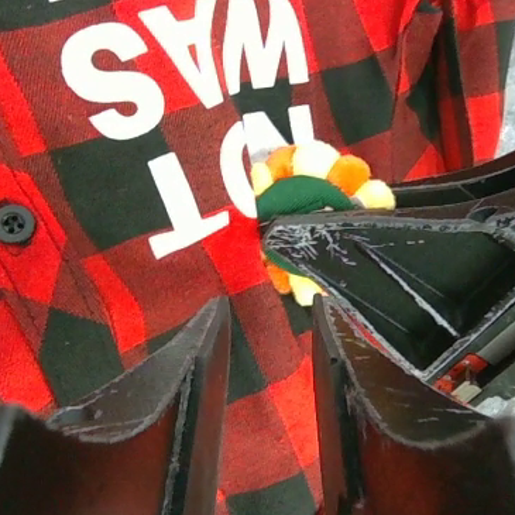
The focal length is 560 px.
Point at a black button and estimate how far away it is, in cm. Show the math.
Position in the image: (11, 219)
Endpoints: (13, 205), (13, 243)
Size in pixels = 243 - 205 = 38 px
True size ≈ 1.2 cm
Depth = focal length * true size / size in pixels = 560 * 1.2 / 38 = 17.7 cm
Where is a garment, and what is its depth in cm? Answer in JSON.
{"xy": [96, 85], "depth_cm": 18.3}
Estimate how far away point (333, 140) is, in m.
0.26
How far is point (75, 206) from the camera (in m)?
0.18
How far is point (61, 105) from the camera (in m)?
0.18
